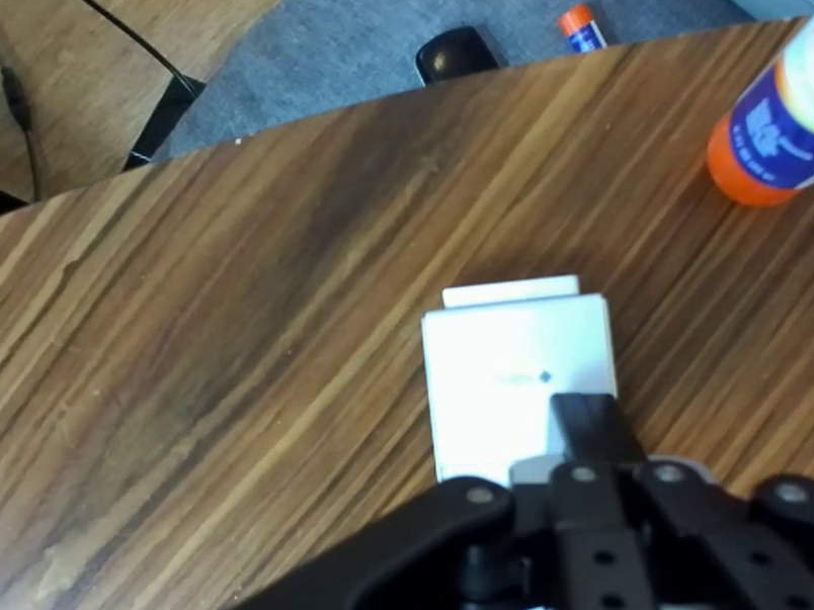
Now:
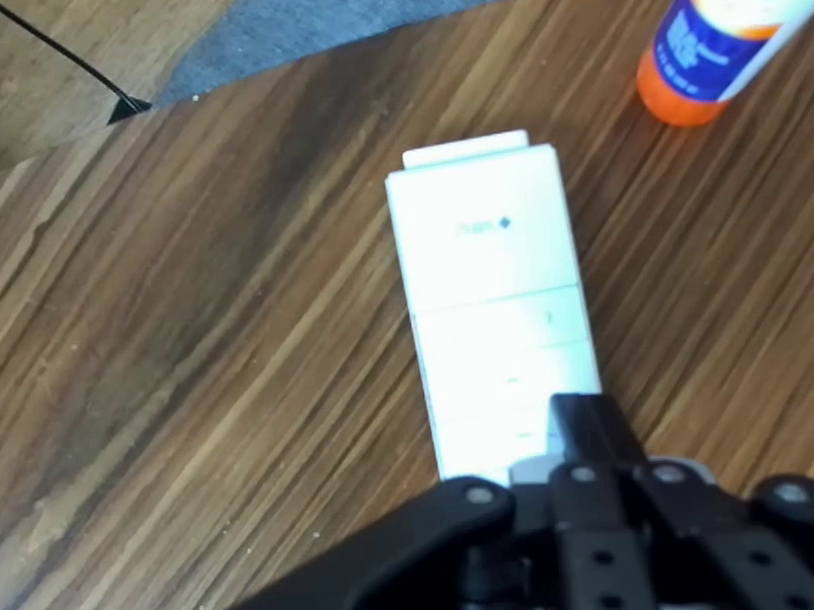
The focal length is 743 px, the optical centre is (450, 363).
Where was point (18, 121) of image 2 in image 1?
[74, 91]
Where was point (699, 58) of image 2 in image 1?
[780, 149]
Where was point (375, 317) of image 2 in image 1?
[406, 386]
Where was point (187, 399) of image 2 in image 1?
[207, 456]
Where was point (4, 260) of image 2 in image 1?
[32, 297]
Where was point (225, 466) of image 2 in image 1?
[240, 529]
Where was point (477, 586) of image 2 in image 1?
on the gripper
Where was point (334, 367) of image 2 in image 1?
[361, 435]
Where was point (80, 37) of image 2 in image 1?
[139, 11]
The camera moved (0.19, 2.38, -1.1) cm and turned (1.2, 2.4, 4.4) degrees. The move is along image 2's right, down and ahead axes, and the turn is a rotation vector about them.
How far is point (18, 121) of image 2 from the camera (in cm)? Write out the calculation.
Match in image 1: (74, 91)
Lens distortion: small
Without the rotation = (74, 91) rotated by (-1.2, -2.4, -4.4) degrees = (17, 134)
Disparity in y = 134 − 121 = 13 px
Pixels from centre = 134 − 363 = -229 px
Depth = (focal length × move down − pixels from centre × move ahead) / disparity = (743 × 2.38 − (-229) × (-1.1)) / 13 = (1768.34 − 251.9) / 13 = 1516.44 / 13 = 116.6 cm
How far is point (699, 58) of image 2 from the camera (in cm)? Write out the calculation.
Match in image 1: (780, 149)
Lens distortion: small
Without the rotation = (780, 149) rotated by (-1.2, -2.4, -4.4) degrees = (725, 146)
Disparity in y = 146 − 58 = 88 px
Pixels from centre = 146 − 363 = -217 px
Depth = (focal length × move down − pixels from centre × move ahead) / disparity = (743 × 2.38 − (-217) × (-1.1)) / 88 = (1768.34 − 238.7) / 88 = 1529.64 / 88 = 17.4 cm
